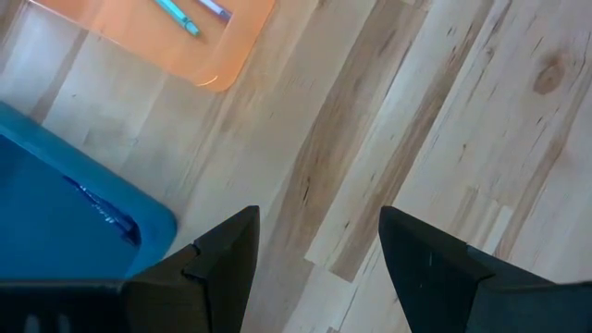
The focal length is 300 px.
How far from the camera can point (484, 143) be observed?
0.792 feet

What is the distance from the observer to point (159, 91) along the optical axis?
0.868ft

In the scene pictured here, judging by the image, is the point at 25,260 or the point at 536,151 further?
the point at 25,260

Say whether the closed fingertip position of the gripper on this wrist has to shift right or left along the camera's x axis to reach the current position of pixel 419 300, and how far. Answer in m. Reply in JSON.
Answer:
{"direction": "right", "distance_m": 0.023}

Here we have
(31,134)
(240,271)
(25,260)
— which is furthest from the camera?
(25,260)

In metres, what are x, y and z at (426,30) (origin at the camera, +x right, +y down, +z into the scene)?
(0.108, -0.117, 0.249)

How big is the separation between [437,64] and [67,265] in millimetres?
366

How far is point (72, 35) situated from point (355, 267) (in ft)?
1.07

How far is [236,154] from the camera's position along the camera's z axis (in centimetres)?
25.7

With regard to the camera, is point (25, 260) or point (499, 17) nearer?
point (499, 17)

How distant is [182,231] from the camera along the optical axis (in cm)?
25.7

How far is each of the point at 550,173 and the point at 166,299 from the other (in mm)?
294

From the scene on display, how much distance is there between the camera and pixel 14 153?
272mm

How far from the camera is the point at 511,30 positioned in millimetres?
243

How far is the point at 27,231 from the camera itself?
0.880 ft

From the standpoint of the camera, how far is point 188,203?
25.8cm

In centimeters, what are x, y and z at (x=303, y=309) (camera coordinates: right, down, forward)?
(0.5, 11.6, 24.6)

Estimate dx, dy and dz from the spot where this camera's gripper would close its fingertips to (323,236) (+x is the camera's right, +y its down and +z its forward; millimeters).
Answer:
(11, 36, 139)

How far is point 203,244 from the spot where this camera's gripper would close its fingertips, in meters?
0.05

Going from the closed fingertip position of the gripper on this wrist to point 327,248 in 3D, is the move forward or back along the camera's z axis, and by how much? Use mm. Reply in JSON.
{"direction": "forward", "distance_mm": 138}

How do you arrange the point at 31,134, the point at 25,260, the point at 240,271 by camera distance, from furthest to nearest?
the point at 25,260
the point at 31,134
the point at 240,271

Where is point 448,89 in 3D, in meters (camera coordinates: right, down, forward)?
(0.124, -0.066, 0.245)

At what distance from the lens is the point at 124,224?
0.26 metres

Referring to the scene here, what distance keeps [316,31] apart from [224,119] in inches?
4.31

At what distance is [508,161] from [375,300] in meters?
0.15

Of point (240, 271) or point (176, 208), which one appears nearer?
point (240, 271)

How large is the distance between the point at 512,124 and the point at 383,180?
0.11 m
